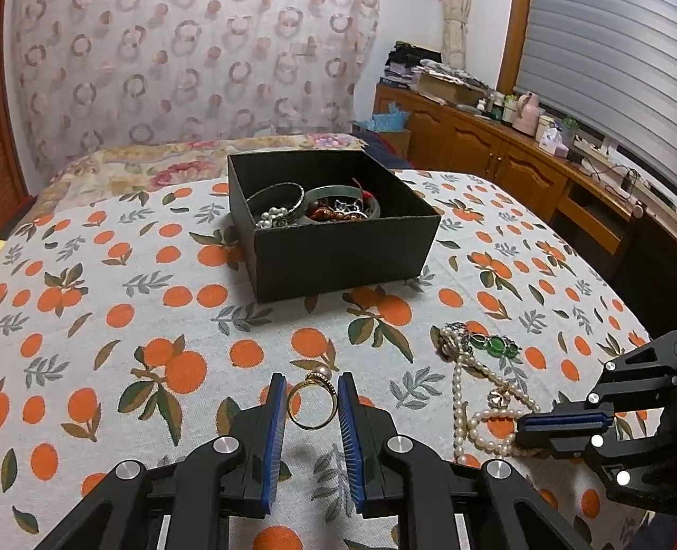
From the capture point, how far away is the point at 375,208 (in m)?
0.266

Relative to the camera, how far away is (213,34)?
1.420 m

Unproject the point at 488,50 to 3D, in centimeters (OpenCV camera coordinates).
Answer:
(99.3, -146.7, 156.7)

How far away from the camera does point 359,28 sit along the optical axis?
5.588 feet

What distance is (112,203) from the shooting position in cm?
28.3

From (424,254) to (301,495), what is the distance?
0.180 metres

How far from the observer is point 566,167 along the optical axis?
107.0 centimetres

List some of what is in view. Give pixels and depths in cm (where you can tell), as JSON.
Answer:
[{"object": "orange-print tablecloth", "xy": [103, 313], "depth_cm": 17.5}, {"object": "patterned curtain", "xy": [187, 49], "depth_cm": 141.0}, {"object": "pearl", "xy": [312, 401], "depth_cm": 16.0}, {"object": "black box", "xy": [333, 218]}]

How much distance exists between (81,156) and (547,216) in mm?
2554

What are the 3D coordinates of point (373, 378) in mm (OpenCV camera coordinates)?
(20, 58, 177)

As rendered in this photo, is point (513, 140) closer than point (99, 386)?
No

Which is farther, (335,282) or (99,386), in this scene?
(335,282)

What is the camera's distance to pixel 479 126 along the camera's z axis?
1432 millimetres

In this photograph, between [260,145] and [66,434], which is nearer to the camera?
[66,434]

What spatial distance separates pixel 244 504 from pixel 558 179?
59.28 inches

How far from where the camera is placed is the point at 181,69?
1474 millimetres

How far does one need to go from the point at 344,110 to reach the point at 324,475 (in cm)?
230.5

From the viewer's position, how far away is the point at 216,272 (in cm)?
22.3
